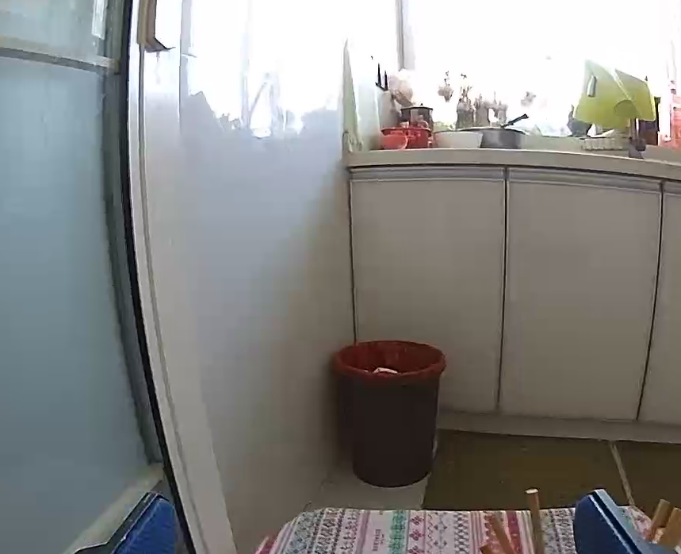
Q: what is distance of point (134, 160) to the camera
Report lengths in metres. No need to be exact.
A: 0.38
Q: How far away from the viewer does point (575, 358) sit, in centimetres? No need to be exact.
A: 115
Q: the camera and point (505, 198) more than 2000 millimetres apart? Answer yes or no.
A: no
